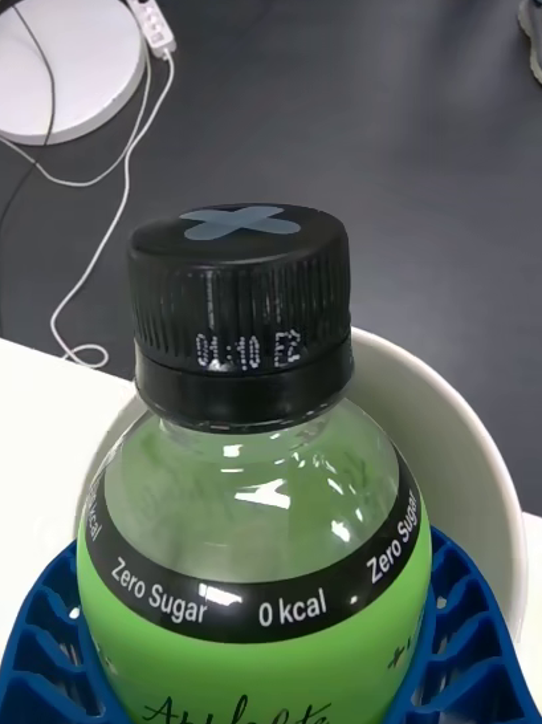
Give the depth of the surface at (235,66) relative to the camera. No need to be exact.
about 1.5 m
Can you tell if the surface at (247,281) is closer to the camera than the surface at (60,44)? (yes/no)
yes
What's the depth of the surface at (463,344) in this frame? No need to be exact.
about 1.2 m
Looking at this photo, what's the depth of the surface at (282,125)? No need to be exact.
about 1.4 m
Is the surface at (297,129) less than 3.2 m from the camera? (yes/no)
yes
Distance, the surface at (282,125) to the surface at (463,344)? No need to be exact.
about 0.8 m
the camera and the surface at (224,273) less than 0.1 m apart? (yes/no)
yes
